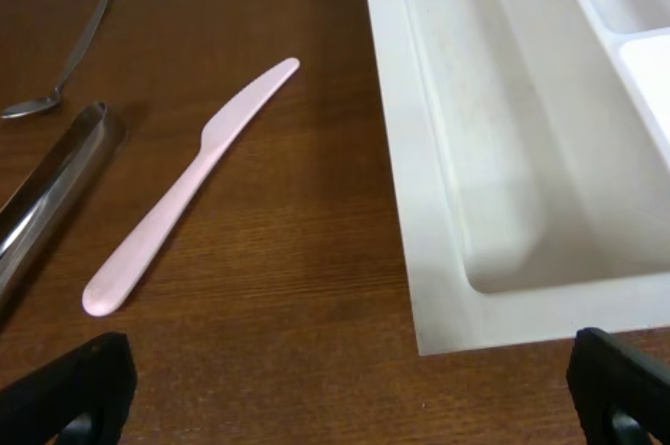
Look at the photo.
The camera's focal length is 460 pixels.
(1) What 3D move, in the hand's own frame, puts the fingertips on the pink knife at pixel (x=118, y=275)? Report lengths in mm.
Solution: Shift 112 millimetres left, 59 millimetres down and 108 millimetres forward.
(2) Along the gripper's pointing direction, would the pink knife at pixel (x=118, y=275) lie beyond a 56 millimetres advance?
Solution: yes
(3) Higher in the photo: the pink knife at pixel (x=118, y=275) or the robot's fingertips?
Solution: The pink knife at pixel (x=118, y=275) is higher in the photo.
